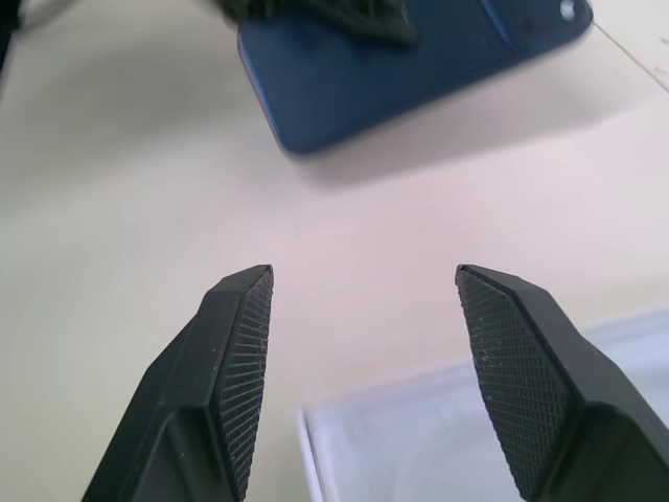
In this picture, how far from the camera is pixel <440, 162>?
0.231 metres
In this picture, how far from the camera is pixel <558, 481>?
0.062 metres
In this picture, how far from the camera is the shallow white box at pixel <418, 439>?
0.155 metres
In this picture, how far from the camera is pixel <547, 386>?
0.062 metres
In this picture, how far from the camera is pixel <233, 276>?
0.091 metres
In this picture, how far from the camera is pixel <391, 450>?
0.155 metres
